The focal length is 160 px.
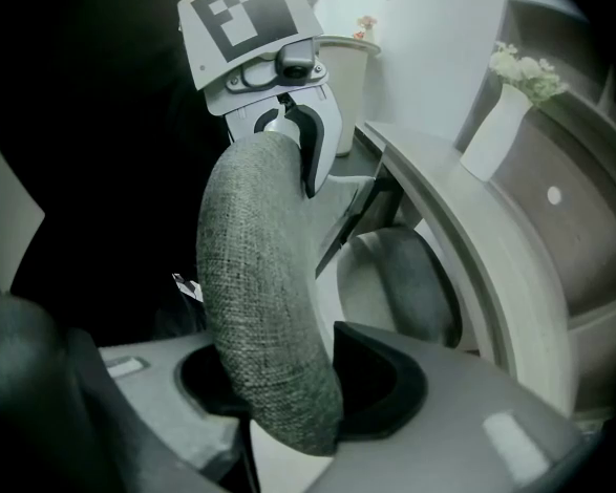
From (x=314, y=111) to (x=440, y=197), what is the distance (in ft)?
0.73

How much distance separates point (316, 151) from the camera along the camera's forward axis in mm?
144

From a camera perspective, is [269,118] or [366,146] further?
[366,146]

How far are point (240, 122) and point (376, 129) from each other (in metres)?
0.36

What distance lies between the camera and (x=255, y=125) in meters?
0.12

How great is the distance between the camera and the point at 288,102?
11.7cm

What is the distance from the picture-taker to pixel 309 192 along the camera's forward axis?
0.560ft

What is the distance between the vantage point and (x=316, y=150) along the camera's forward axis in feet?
0.47

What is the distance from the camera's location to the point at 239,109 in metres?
0.10

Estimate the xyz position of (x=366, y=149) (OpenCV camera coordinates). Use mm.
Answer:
(486, -794, 1130)

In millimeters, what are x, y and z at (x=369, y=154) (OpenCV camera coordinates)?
(486, -714, 1082)

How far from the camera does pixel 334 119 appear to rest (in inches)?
4.97

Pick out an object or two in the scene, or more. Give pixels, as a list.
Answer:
- vase [497, 133]
- counter [461, 228]
- seat [408, 280]
- backrest [267, 291]

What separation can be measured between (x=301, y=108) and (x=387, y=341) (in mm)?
180

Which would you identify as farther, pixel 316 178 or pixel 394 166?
pixel 394 166

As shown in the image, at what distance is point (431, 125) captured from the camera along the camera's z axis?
1.746ft

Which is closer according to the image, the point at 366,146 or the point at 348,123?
the point at 348,123

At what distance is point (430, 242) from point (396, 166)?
488 mm
